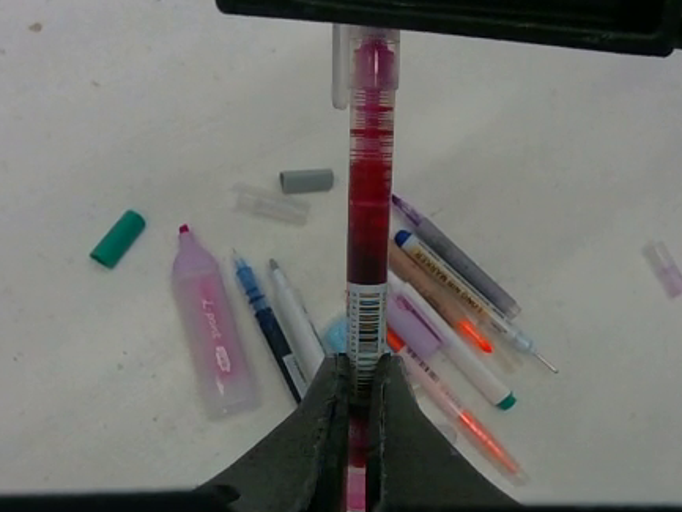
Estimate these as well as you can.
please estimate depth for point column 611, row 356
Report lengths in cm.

37.6 cm

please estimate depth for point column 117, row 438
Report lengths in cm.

29.8 cm

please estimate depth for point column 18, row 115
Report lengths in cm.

34.5 cm

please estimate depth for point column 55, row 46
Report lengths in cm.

36.5 cm

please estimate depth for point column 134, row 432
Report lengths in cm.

30.0 cm

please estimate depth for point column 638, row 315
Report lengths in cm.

39.2 cm

